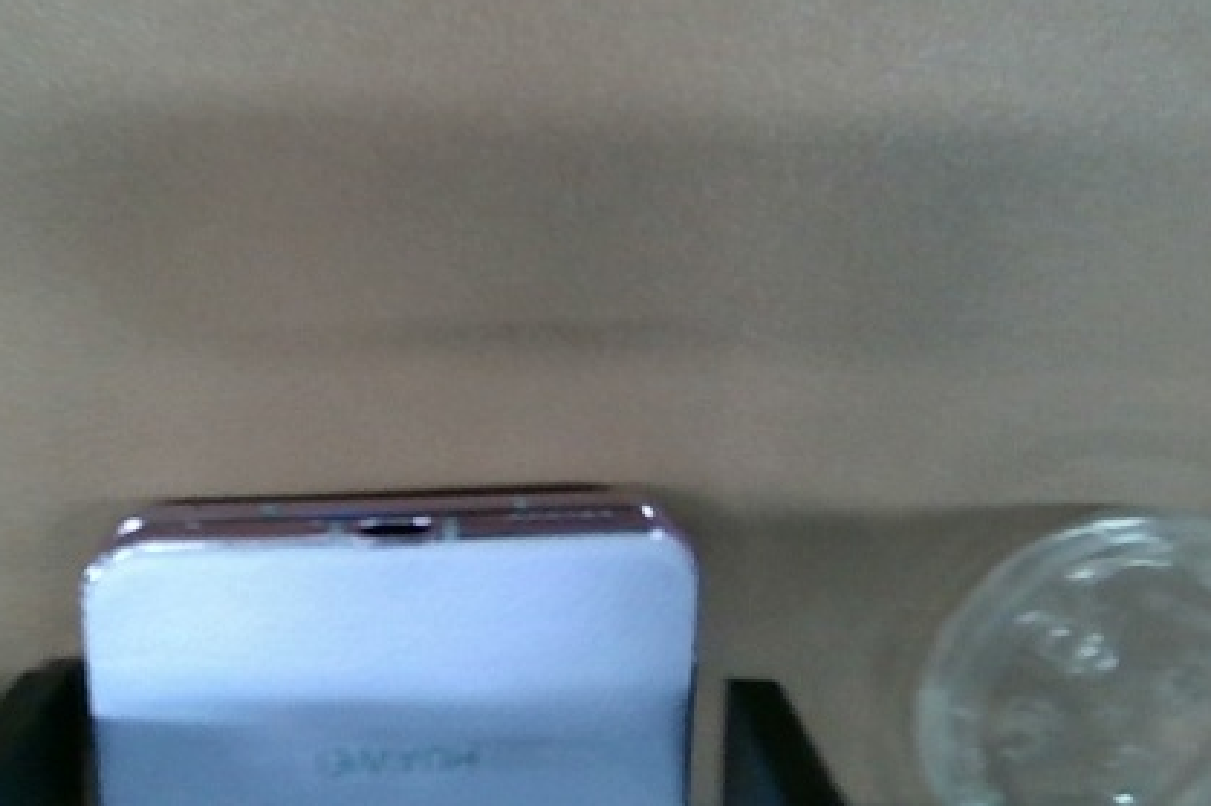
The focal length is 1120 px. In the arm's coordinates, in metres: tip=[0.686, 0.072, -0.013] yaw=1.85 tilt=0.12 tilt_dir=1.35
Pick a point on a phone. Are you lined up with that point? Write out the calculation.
Phone: pixel (388, 749)
Going straight down, the gripper lands at: (413, 708)
Gap right in the picture ≈ -0.004 m
Gap up in the picture ≈ 0.009 m, after correcting for the viewing angle (in raw pixels, the point is below the landing spot)
Picture right, in the arm's axes = (cos(yaw), sin(yaw)) = (cos(1.85), sin(1.85)) = (-0.276, 0.961)
Picture up, in the arm's axes = (-sin(yaw), cos(yaw)) = (-0.961, -0.276)
Move = gap right × picture right + gap up × picture up = -0.004 × (-0.276, 0.961) + 0.009 × (-0.961, -0.276) = (-0.008, -0.006) m
Goal = tip + move = (0.686, 0.072) + (-0.008, -0.006) = (0.678, 0.066) m
Length of the move = √((-0.008)² + (-0.006)²) = 0.010 m
Lined up (within 0.02 m)? 0.010 < 0.02, so yes
